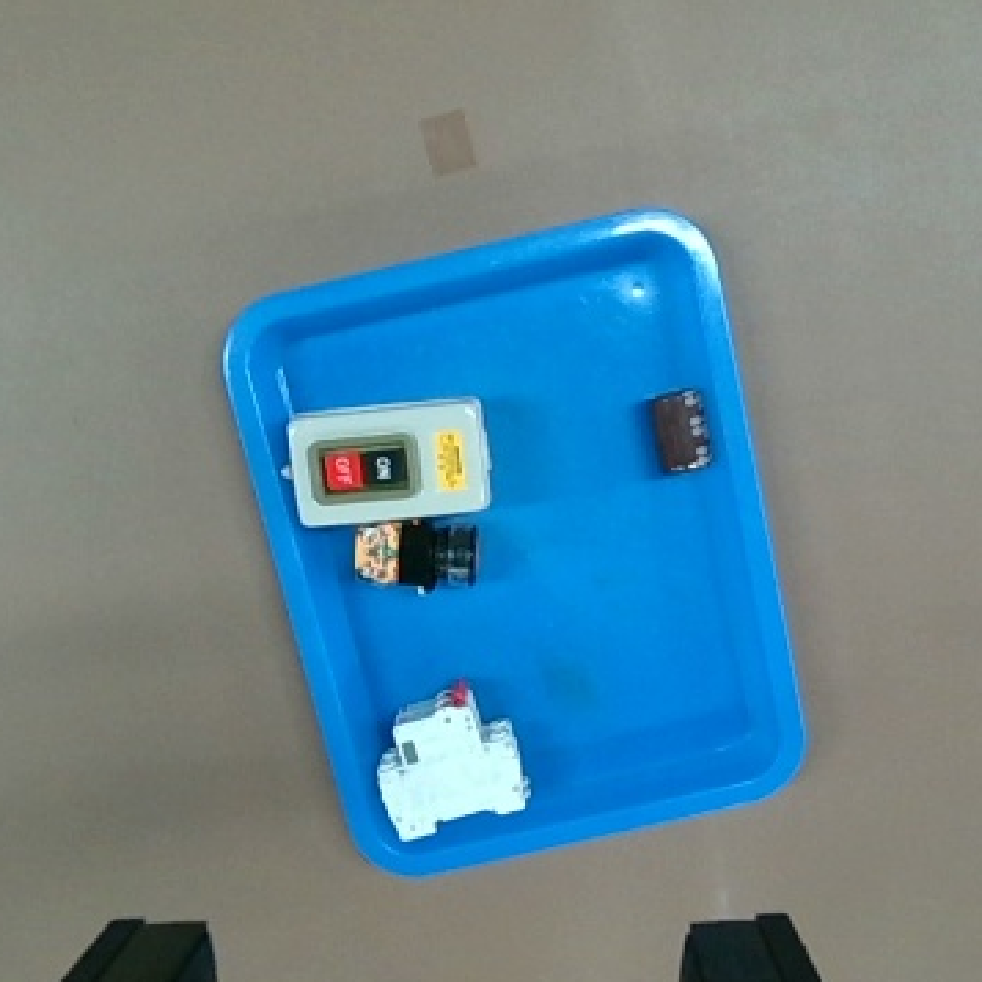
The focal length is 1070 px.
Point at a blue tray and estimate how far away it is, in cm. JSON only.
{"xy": [595, 672], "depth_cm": 62.5}
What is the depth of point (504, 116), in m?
0.56
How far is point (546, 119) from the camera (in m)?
0.56
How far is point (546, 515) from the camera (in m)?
0.61
